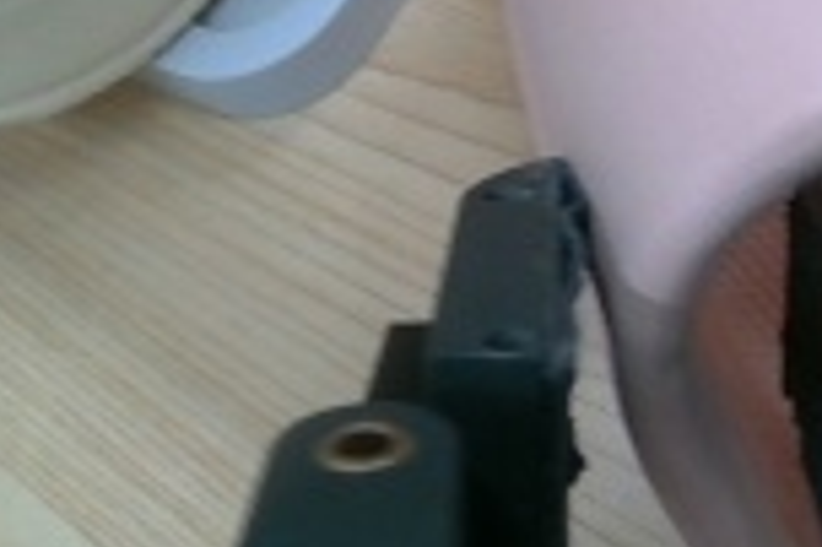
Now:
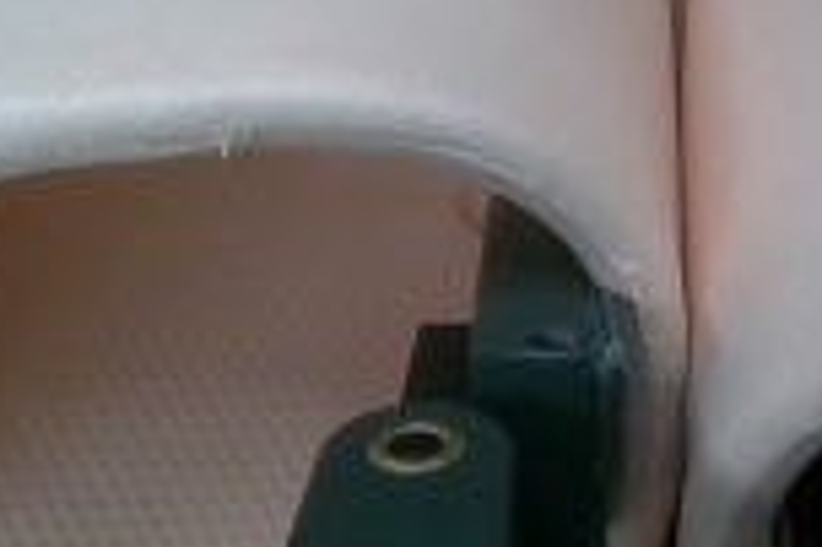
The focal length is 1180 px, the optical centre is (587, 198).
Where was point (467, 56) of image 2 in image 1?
out of view
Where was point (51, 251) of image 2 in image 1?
out of view
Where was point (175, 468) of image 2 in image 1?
out of view
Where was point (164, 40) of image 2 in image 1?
out of view
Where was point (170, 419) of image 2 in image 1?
out of view
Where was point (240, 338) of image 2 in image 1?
out of view
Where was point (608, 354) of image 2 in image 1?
on the gripper
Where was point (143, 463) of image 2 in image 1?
out of view
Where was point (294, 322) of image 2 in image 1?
out of view
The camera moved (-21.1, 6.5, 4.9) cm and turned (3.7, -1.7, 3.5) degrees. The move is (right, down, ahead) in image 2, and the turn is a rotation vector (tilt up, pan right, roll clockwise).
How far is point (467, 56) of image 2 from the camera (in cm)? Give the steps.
Same point in image 1: out of view, so can't triangulate
Estimated depth ≈ 8.2 cm
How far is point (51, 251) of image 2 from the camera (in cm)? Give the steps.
Same point in image 1: out of view, so can't triangulate
Estimated depth ≈ 16.1 cm
